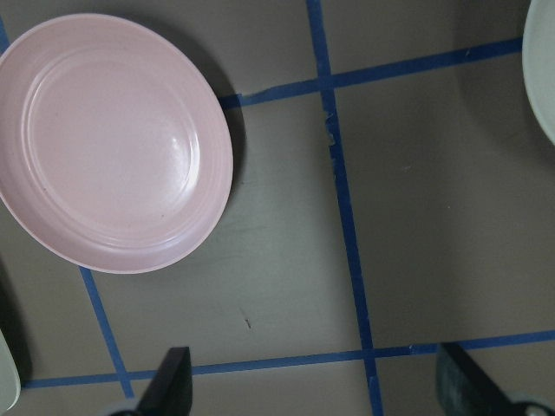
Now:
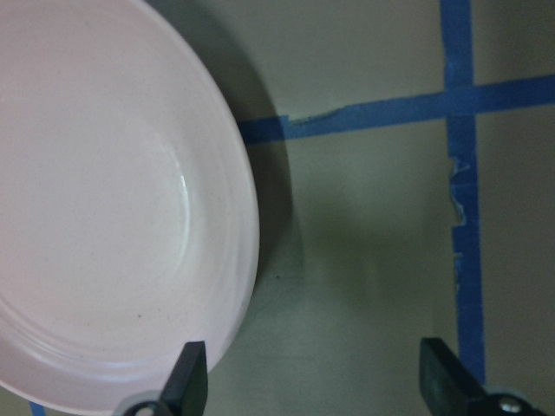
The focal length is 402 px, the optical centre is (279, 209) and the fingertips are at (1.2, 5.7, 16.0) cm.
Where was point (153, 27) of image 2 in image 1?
[165, 48]
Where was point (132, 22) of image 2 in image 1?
[152, 45]
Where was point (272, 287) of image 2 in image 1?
[240, 188]
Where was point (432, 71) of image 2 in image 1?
[311, 68]
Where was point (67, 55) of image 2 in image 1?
[111, 65]
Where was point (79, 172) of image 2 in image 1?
[121, 132]
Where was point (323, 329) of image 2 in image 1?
[269, 210]
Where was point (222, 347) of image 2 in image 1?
[214, 222]
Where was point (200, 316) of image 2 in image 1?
[200, 210]
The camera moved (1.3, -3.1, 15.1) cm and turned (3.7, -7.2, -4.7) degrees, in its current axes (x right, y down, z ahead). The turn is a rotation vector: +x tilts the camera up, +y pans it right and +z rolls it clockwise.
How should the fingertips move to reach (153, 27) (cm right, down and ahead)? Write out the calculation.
Same point in image 1: (165, 48)
Lens distortion: small
With the camera's turn undone = (165, 48) rotated by (-3.7, 7.2, 4.7) degrees = (232, 75)
Shift in x = 232 - 153 = 79 px
Pixels from centre = 232 - 279 = -47 px
Depth = (focal length * move right - pixels from centre * move ahead) / shift = (402 * 1.3 - (-47) * 15.1) / 79 = (522.6 - (-709.7)) / 79 = 1232.3 / 79 = 15.6 cm
Right of the camera = (x - centre x) * depth / focal length = (153 - 279) * 15.6 / 402 = -4.9 cm
Down from the camera = (y - centre y) * depth / focal length = (27 - 209) * 15.6 / 402 = -7.1 cm
From the fingertips = (right, down, depth) - fingertips = (-4.9, -7.1, 15.6) - (1.2, 5.7, 16.0) = (-6.1, -12.8, -0.4) cm
Is that point where the fingertips would close? no
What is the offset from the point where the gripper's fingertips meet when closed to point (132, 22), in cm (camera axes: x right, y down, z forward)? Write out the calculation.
Same point in image 1: (152, 45)
Lens distortion: small
With the camera's turn undone = (152, 45) rotated by (-3.7, 7.2, 4.7) degrees = (220, 71)
Shift in x = 220 - 132 = 88 px
Pixels from centre = 220 - 279 = -59 px
Depth = (focal length * move right - pixels from centre * move ahead) / shift = (402 * 1.3 - (-59) * 15.1) / 88 = (522.6 - (-890.9)) / 88 = 1413.5 / 88 = 16.1 cm
Right of the camera = (x - centre x) * depth / focal length = (132 - 279) * 16.1 / 402 = -5.9 cm
Down from the camera = (y - centre y) * depth / focal length = (22 - 209) * 16.1 / 402 = -7.5 cm
From the fingertips = (right, down, depth) - fingertips = (-5.9, -7.5, 16.1) - (1.2, 5.7, 16.0) = (-7.1, -13.2, 0.1) cm
Is that point where the fingertips would close? no
